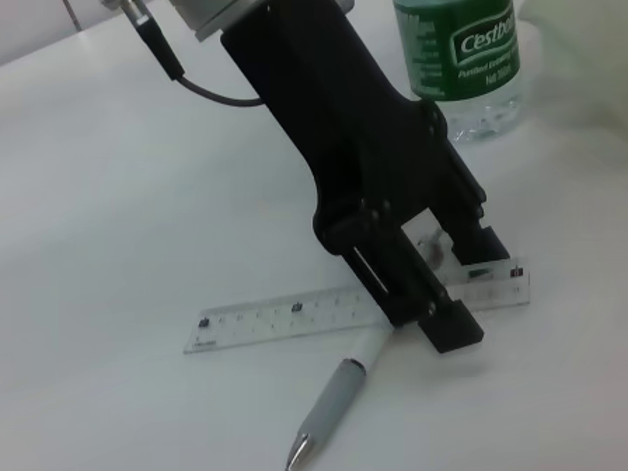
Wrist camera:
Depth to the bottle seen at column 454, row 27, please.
~43.1 cm
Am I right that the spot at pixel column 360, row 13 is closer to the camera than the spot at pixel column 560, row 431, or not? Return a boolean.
False
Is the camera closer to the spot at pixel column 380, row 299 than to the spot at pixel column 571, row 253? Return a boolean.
True
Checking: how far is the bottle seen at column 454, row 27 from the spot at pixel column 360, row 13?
~24.1 cm
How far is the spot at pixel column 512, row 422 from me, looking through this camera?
~32.1 cm
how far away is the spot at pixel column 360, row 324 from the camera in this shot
~38.5 cm
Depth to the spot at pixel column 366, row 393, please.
~35.1 cm
